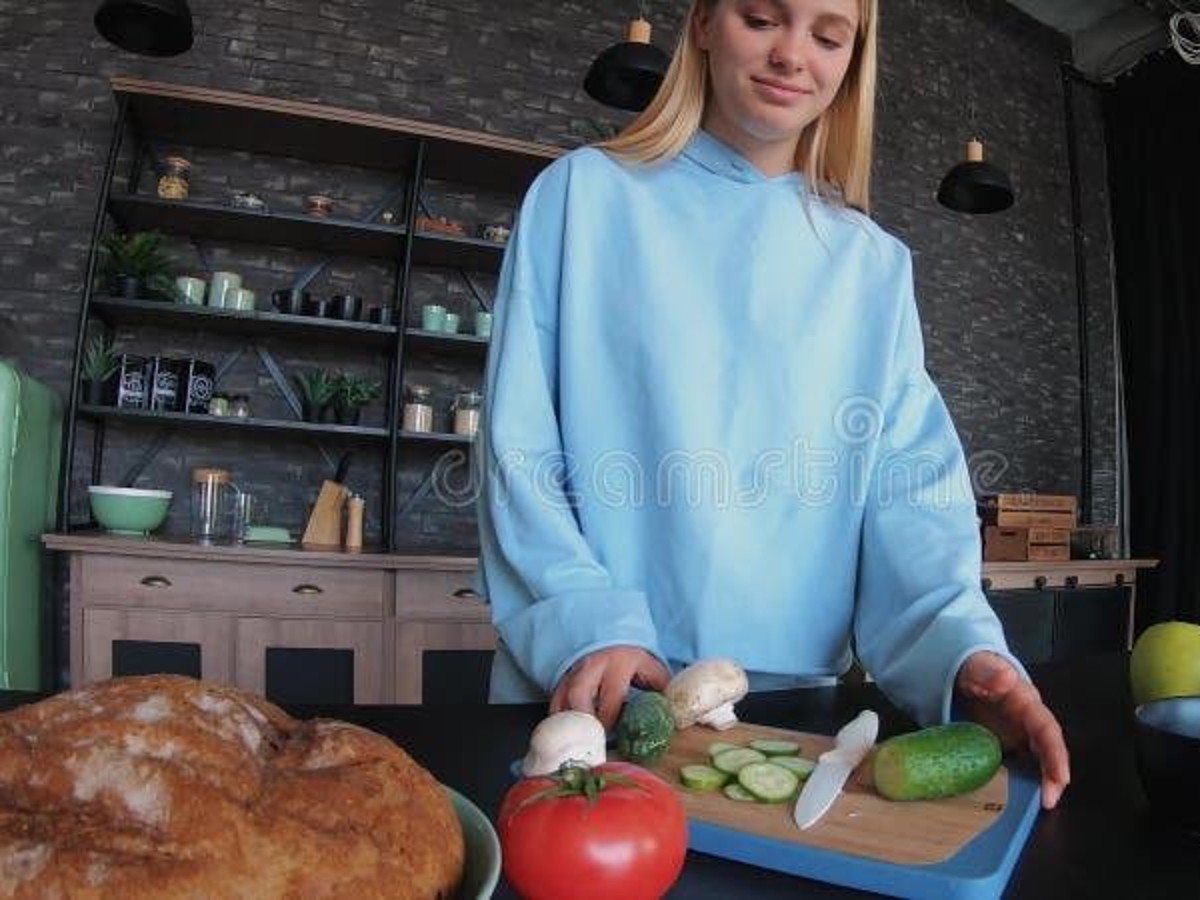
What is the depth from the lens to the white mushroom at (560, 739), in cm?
66.8
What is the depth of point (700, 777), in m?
0.691
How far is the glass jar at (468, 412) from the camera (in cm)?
425.0
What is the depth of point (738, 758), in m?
0.718
